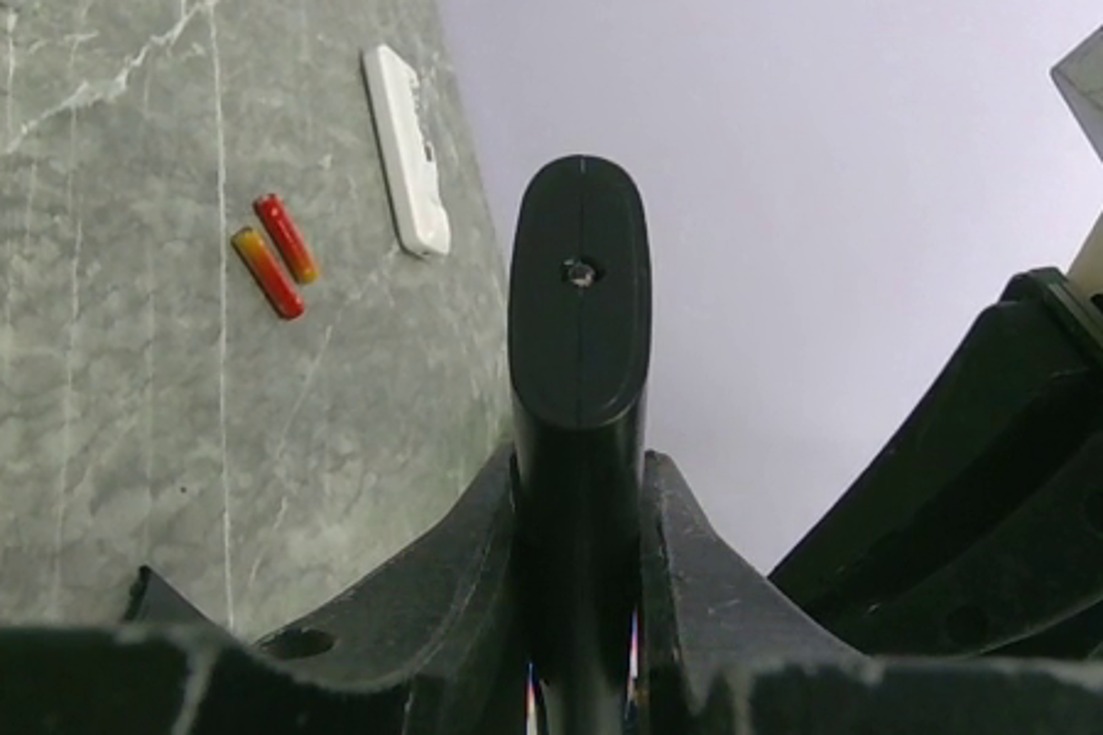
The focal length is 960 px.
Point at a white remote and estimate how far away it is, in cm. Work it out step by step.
Location: (388, 79)
Endpoints: (384, 45), (429, 255)
Apparent size = √((429 - 384)² + (255 - 45)²) = 215 px
Actual size ≈ 13.4 cm
Depth = focal length × actual size / apparent size = 960 × 13.4 / 215 = 59.8 cm
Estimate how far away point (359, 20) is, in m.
0.605
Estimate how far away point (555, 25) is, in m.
0.828
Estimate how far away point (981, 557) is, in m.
0.172
